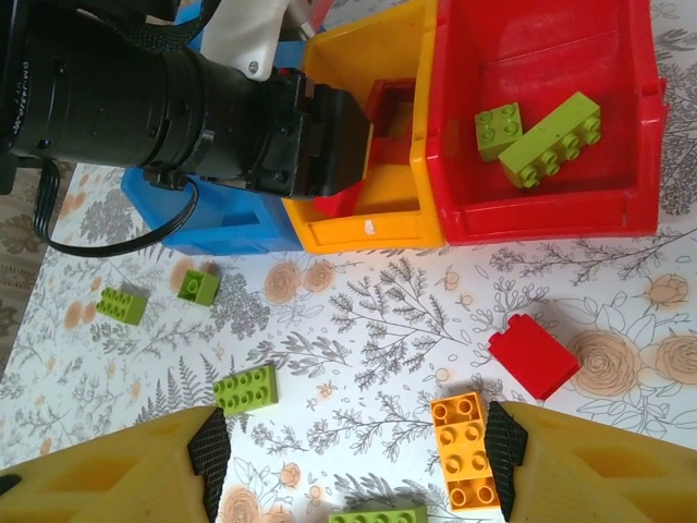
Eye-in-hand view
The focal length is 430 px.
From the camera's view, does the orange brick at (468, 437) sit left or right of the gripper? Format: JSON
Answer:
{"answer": "right"}
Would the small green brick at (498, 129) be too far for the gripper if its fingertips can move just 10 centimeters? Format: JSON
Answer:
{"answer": true}
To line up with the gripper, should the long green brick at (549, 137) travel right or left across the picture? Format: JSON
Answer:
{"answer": "left"}
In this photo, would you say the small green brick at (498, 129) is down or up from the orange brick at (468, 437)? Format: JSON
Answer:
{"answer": "up"}
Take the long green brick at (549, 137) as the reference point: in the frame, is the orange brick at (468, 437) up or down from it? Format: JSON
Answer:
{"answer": "down"}
